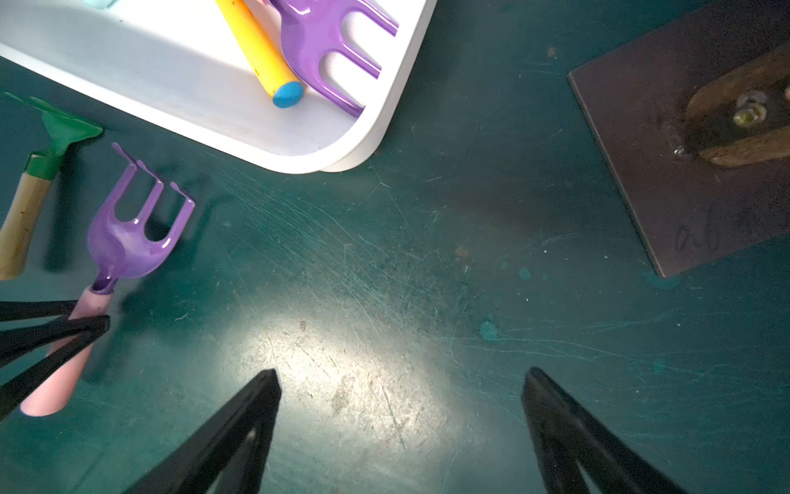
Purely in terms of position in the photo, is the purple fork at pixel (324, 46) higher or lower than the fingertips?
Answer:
higher
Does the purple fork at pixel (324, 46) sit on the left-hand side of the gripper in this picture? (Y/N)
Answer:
Y
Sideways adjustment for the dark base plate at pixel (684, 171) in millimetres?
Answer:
192mm right
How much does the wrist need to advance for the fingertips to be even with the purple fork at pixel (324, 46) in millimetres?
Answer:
185mm
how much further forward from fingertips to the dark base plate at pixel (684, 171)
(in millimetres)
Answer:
121mm
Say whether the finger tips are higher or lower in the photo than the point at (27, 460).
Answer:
higher
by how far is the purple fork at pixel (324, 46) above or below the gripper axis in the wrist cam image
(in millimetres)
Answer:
114mm up
